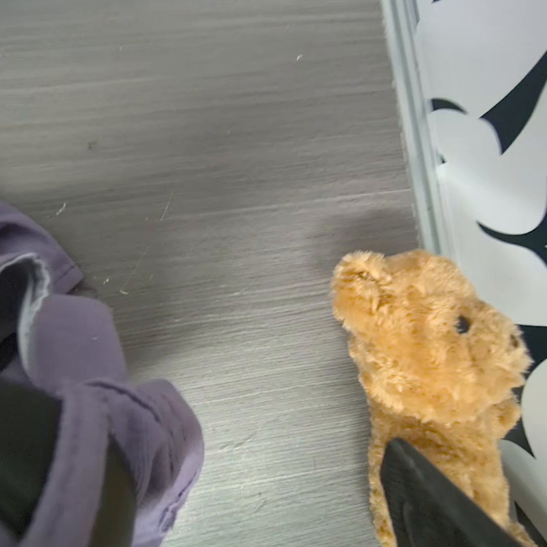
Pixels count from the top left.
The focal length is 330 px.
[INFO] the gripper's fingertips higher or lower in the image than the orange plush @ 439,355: lower
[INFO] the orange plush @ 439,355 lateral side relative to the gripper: right
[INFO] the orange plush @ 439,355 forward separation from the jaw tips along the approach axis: 4 in
